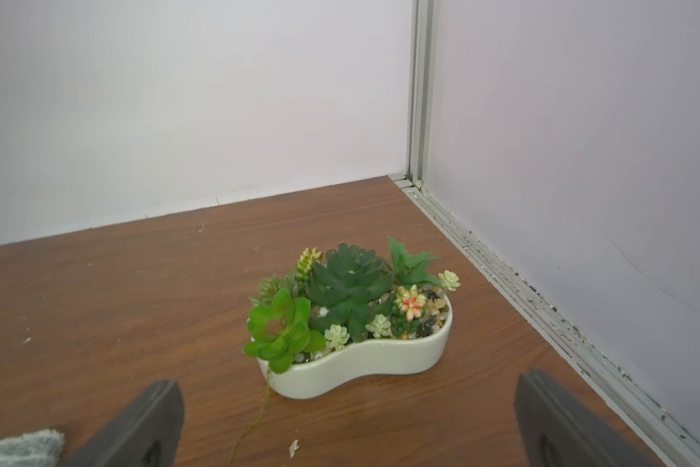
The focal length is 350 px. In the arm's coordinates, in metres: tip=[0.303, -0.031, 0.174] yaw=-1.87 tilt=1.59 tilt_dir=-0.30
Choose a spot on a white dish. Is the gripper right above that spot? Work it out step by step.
White dish: pixel (362, 364)
Where the gripper would land: below the image
Offset right in the image ≈ 0.008 m
Offset up in the image ≈ 0.121 m
Image right, in the arm's axes = (cos(yaw), sin(yaw)) = (cos(-1.87), sin(-1.87)) = (-0.295, -0.956)
Image up, in the arm's axes = (-sin(yaw), cos(yaw)) = (0.956, -0.295)
Move = offset right × image right + offset up × image up = 0.008 × (-0.295, -0.956) + 0.121 × (0.956, -0.295) = (0.113, -0.043) m
Goal = tip + move = (0.303, -0.031) + (0.113, -0.043) = (0.416, -0.074) m
Length of the move = √(0.113² + (-0.043)²) = 0.121 m
Lined up (within 0.02 m)? 0.121 ≥ 0.02, so no
